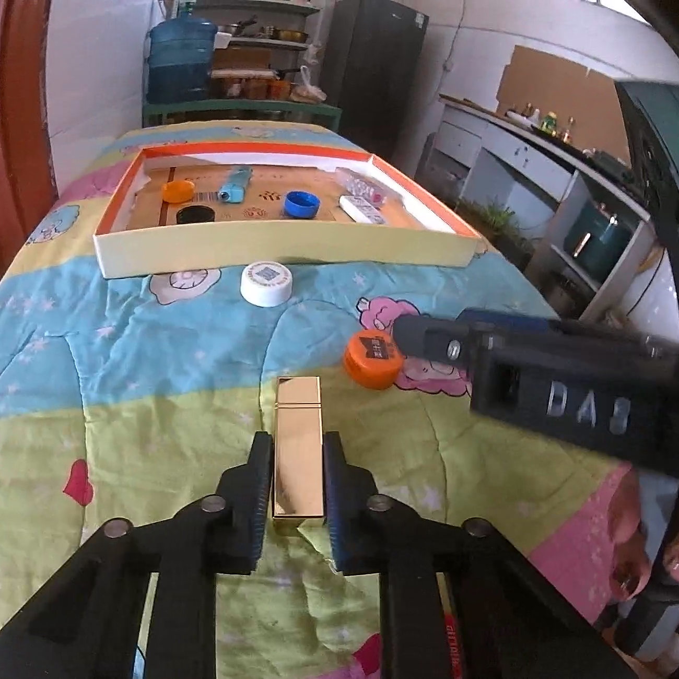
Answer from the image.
<question>If a divider were set up midway between the orange cap at [373, 361] and the white round lid, which compartment would the orange cap at [373, 361] end up in, from the camera's view: right or left?</question>
<answer>right</answer>
<question>Starting at the orange cap at [373, 361] and applying the offset to the white round lid twice, on which side of the white round lid do you land, left or right?</question>
<answer>left</answer>
